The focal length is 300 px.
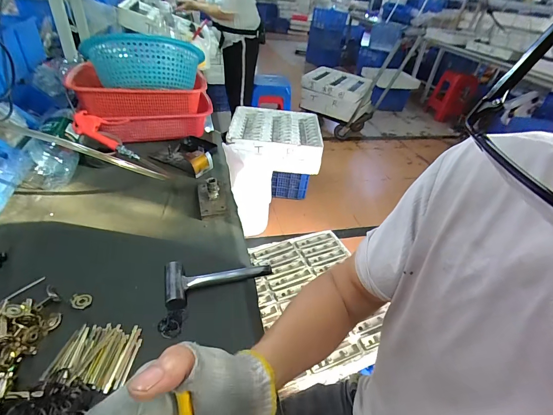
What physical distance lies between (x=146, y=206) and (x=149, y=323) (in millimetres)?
291

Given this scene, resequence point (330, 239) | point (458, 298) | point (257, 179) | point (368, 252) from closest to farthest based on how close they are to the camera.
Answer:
point (458, 298)
point (368, 252)
point (330, 239)
point (257, 179)

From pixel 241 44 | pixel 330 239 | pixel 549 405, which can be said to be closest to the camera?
pixel 549 405

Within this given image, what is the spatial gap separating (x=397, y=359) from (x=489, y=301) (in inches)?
6.60

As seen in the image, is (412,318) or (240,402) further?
(412,318)

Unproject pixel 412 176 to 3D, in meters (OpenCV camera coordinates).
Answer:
(1.177, -0.265, 2.613)

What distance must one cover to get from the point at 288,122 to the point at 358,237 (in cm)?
86.6

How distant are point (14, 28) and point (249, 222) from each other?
3.698ft

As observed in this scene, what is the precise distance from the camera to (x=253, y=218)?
161.3cm

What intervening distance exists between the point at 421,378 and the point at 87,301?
0.48 m

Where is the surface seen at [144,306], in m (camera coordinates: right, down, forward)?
(-0.207, 0.155, 0.473)

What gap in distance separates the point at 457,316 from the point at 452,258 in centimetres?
5.1

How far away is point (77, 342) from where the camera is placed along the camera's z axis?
1.394ft

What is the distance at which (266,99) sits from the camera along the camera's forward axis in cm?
249.0

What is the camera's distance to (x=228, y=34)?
6.764ft

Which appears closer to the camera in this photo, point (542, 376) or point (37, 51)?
point (542, 376)

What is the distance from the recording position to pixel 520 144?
24.2cm

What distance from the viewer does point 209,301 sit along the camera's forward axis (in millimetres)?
490

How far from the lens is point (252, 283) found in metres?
0.53

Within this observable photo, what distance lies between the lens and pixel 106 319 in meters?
0.46

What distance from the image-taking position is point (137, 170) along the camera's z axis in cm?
55.0

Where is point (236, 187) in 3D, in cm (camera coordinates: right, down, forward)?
(-19.6, -9.7, 148.2)
